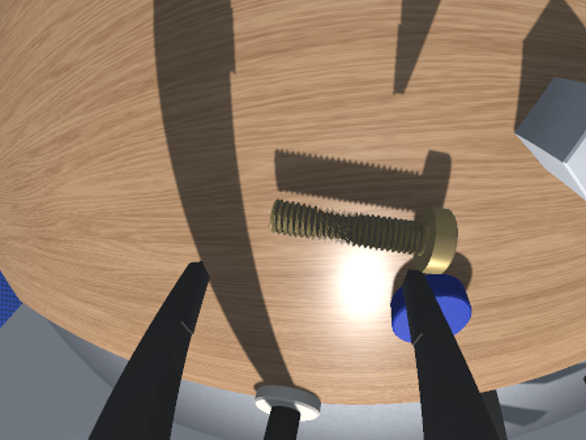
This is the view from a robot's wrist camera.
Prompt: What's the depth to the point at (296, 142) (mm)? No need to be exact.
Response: 153 mm.

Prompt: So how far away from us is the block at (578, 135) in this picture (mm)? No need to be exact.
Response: 71 mm.

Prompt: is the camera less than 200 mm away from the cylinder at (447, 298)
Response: Yes.

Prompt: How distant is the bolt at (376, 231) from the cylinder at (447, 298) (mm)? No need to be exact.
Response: 76 mm.

